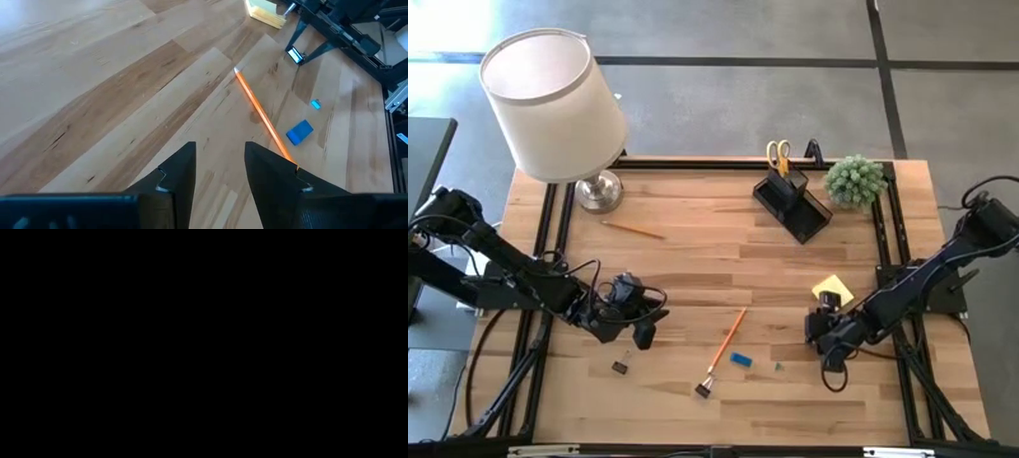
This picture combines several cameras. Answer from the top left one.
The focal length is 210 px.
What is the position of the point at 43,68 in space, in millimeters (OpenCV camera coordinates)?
(-149, -44, 188)

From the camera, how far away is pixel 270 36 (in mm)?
407

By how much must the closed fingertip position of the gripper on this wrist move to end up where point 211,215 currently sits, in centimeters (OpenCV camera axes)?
(-0.5, 7.2, 7.9)

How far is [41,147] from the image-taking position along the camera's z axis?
157 millimetres

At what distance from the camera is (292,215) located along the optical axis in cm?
6.2

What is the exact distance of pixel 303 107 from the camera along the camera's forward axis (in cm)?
33.5

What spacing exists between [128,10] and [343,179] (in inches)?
14.87

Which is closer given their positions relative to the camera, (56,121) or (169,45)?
(56,121)

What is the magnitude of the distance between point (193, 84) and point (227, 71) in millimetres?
69

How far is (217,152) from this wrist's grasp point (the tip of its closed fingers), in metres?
0.117

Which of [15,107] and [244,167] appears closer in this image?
[15,107]

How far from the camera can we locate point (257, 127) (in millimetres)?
270

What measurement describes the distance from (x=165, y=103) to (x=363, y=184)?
312mm

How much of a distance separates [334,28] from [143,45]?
12.58 inches

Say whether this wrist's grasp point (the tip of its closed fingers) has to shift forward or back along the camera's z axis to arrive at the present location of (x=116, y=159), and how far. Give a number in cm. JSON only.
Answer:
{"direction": "forward", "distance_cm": 6.7}

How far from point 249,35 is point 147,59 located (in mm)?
210

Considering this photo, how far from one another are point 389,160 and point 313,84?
0.621 ft

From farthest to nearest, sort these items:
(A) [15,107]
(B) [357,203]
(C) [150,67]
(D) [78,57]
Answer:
(C) [150,67] > (D) [78,57] > (A) [15,107] > (B) [357,203]

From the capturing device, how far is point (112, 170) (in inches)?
6.74

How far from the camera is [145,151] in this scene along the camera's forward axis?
7.54 inches

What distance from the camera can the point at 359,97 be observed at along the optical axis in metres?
0.445

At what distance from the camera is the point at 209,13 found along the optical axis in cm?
35.8

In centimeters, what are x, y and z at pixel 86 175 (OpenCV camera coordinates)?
(-9.3, 4.7, 16.2)

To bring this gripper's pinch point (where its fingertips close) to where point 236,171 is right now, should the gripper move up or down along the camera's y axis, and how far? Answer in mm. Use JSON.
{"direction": "down", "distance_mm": 41}

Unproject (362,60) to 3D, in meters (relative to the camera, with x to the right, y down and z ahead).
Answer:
(0.409, -0.145, 0.532)

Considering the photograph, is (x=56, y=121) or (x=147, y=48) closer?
(x=56, y=121)

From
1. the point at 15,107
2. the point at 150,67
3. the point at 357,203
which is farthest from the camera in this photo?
the point at 150,67
